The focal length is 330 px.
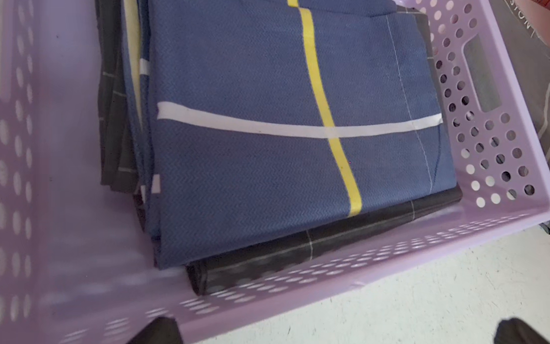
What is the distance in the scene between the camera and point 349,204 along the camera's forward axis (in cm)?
19.8

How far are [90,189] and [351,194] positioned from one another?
142 mm

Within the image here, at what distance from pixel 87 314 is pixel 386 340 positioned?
0.184 meters

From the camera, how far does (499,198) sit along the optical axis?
26.0cm

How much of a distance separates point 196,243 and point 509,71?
0.272 meters

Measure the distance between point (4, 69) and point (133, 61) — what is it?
1.89 inches

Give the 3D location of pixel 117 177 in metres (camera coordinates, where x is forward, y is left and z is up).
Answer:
(0.175, 0.072, -0.002)

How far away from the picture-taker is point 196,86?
0.584ft

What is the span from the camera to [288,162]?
0.191 metres

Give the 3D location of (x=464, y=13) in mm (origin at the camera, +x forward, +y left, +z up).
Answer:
(279, -178, 140)

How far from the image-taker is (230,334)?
0.204m

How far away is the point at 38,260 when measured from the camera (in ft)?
0.585

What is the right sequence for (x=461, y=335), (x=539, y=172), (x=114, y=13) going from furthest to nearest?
(x=461, y=335) > (x=539, y=172) > (x=114, y=13)

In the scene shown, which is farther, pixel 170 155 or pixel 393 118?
pixel 393 118

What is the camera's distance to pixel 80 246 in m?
0.189

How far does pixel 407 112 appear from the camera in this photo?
24.1 cm

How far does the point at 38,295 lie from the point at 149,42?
12.1cm

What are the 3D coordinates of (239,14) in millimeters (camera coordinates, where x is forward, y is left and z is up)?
(211, 21, 93)

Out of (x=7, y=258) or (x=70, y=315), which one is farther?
(x=70, y=315)

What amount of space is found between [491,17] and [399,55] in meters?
0.103

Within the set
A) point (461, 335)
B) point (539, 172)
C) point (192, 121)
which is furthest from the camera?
point (461, 335)

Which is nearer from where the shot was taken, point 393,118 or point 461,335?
point 393,118

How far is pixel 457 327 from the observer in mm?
260
